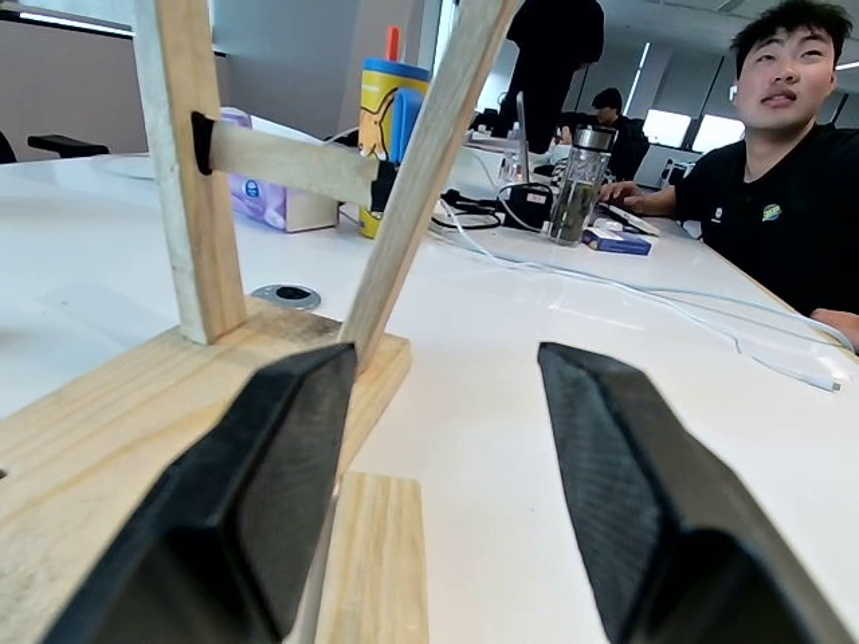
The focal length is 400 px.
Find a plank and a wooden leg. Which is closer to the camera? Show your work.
Plank: pixel (373, 586), depth: about 13.5 cm
Wooden leg: pixel (412, 211), depth: about 19.3 cm
Comparison: 13.5 < 19.3
Closer to the camera: plank
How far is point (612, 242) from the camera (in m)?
0.707
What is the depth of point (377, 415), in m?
0.232
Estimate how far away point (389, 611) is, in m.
0.129
